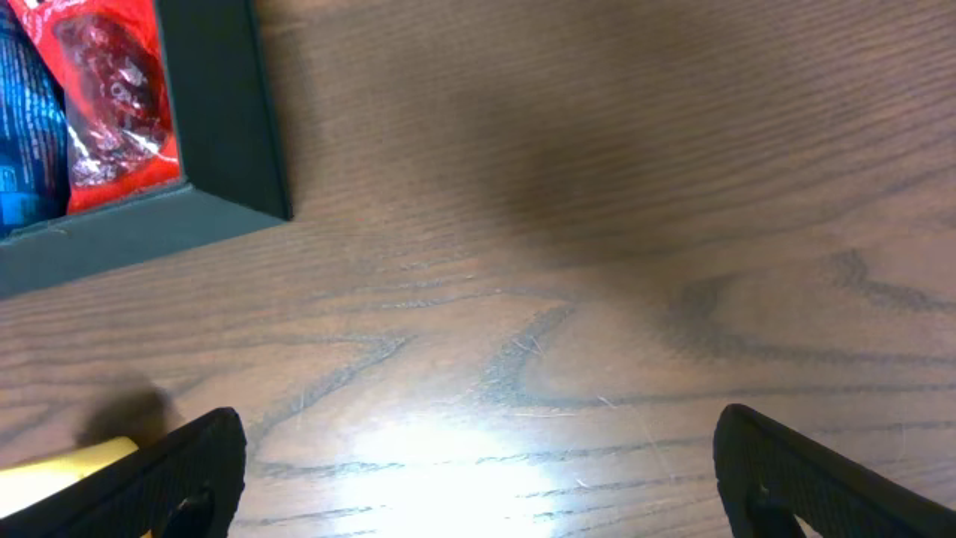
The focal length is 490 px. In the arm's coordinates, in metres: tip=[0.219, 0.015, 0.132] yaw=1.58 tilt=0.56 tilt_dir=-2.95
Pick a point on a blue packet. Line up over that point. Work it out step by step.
Blue packet: at (35, 187)
Where the gripper would land: (507, 374)
Gap right in the picture: about -0.238 m
Gap up in the picture: about 0.091 m
Picture right, in the arm's axes = (cos(yaw), sin(yaw)) = (cos(1.58), sin(1.58)) = (-0.009, 1.000)
Picture up, in the arm's axes = (-sin(yaw), cos(yaw)) = (-1.000, -0.009)
Move = gap right * picture right + gap up * picture up = -0.238 * (-0.009, 1.000) + 0.091 * (-1.000, -0.009) = (-0.089, -0.239) m
New position = tip + move = (0.219, 0.015) + (-0.089, -0.239) = (0.130, -0.224) m
Length of the move = sqrt((-0.089)^2 + (-0.239)^2) = 0.255 m
Already lined up (within 0.02 m)? 0.255 >= 0.02, so no
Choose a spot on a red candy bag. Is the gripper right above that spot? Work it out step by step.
Red candy bag: at (94, 36)
Where the gripper would land: (507, 374)
Gap right in the picture: about -0.193 m
Gap up in the picture: about 0.157 m
Picture right, in the arm's axes = (cos(yaw), sin(yaw)) = (cos(1.58), sin(1.58)) = (-0.009, 1.000)
Picture up, in the arm's axes = (-sin(yaw), cos(yaw)) = (-1.000, -0.009)
Move = gap right * picture right + gap up * picture up = -0.193 * (-0.009, 1.000) + 0.157 * (-1.000, -0.009) = (-0.155, -0.194) m
New position = tip + move = (0.219, 0.015) + (-0.155, -0.194) = (0.064, -0.179) m
Length of the move = sqrt((-0.155)^2 + (-0.194)^2) = 0.248 m
Lined up (within 0.02 m)? 0.248 >= 0.02, so no
